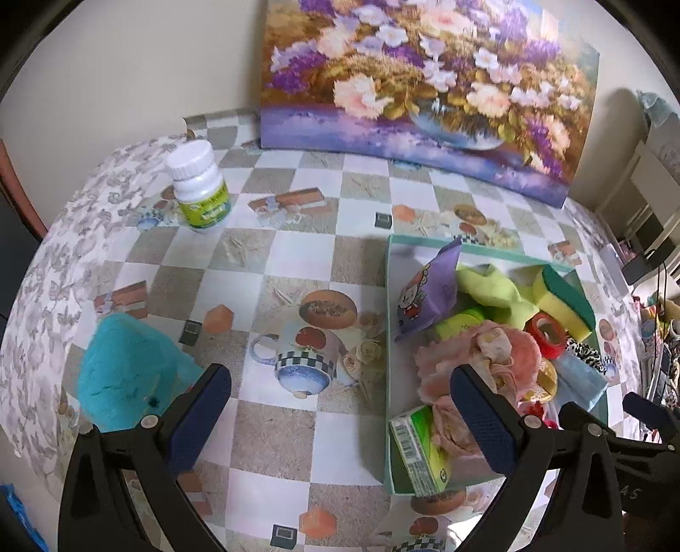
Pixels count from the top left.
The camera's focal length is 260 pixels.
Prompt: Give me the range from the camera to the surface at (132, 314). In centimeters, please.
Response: 21.8 cm

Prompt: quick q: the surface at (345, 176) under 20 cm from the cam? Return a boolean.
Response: false

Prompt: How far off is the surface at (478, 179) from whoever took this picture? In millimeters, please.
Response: 372 mm

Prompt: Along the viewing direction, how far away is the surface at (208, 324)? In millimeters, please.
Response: 224 mm

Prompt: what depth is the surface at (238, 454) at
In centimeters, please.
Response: 17.0 cm

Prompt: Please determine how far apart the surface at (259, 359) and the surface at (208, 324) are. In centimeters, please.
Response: 6.3 cm

